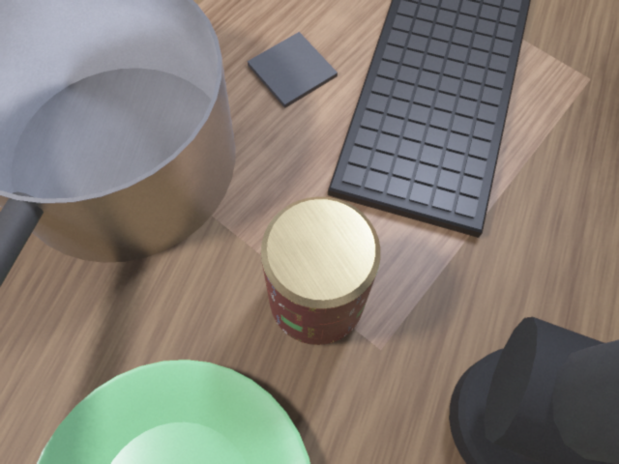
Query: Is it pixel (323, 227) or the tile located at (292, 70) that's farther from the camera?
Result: tile located at (292, 70)
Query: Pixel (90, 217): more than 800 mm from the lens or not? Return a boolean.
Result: false
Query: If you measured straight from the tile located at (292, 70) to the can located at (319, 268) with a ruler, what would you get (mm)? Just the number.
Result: 254
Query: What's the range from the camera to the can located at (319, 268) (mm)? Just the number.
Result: 345
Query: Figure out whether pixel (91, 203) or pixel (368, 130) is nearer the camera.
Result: pixel (91, 203)
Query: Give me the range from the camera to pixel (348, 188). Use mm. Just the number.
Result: 474
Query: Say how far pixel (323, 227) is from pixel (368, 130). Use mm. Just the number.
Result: 167
